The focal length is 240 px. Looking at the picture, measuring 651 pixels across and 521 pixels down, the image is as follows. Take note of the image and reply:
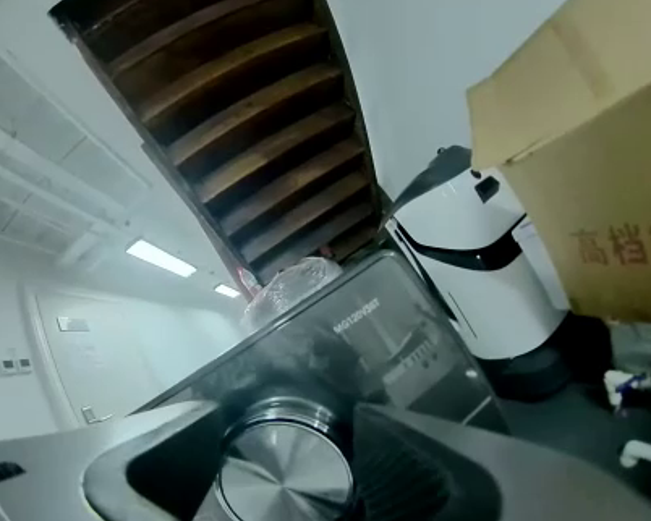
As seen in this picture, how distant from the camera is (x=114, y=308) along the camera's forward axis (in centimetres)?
174.8

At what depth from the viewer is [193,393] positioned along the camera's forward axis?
10.4 centimetres

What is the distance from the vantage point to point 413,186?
1042mm

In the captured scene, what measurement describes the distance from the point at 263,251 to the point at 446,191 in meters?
1.258

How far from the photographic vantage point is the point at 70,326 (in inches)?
45.44

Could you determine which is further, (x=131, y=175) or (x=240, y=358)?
(x=131, y=175)

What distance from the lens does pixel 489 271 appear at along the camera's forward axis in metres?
0.863

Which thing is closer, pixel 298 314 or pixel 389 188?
pixel 298 314

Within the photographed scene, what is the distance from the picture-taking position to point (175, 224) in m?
2.311

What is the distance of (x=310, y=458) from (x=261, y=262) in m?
1.901

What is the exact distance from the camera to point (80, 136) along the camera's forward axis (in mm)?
1025

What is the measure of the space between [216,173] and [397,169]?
1241 millimetres

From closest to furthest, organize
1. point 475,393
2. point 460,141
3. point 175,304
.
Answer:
1. point 475,393
2. point 460,141
3. point 175,304

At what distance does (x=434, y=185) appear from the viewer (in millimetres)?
969

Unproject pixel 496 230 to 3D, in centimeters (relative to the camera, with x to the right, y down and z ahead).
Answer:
(64.2, -12.2, 85.5)

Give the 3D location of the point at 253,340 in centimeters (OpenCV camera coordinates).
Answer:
(-3.4, 3.8, 10.8)

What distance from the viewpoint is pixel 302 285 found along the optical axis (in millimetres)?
1013

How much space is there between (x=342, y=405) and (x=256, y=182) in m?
1.609

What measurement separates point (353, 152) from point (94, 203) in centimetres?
189.4

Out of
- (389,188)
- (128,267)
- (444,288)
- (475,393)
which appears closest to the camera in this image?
(475,393)

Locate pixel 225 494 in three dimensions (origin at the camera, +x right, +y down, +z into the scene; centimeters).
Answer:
(-3.7, 9.5, 6.7)

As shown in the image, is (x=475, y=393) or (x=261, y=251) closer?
(x=475, y=393)

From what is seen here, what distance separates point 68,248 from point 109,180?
0.650 m
